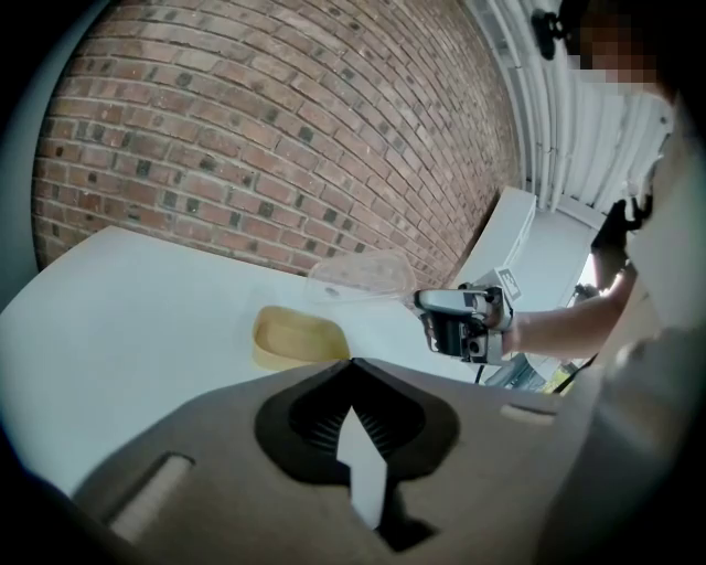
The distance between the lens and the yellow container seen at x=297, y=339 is 31.0 cm.
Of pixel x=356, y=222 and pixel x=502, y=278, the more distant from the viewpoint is pixel x=356, y=222.
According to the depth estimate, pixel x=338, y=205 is 52.3 cm from the camera.
